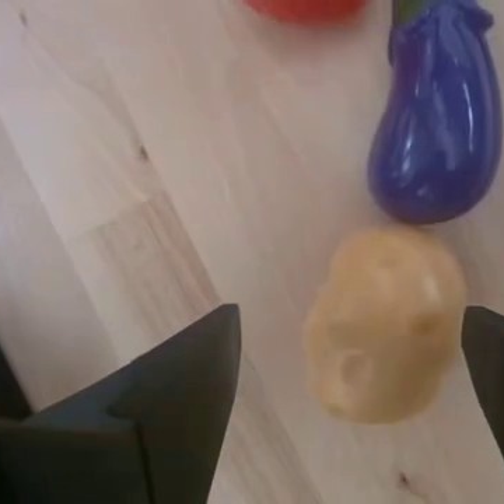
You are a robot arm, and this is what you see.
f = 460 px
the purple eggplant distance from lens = 11.2 cm
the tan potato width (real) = 4.1 cm
